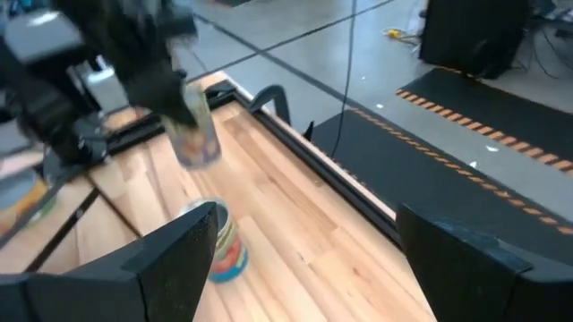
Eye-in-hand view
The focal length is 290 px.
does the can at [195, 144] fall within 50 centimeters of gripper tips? yep
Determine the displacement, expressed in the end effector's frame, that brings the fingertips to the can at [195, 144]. left by 13.0 centimeters, down by 5.8 centimeters, forward by 27.9 centimeters
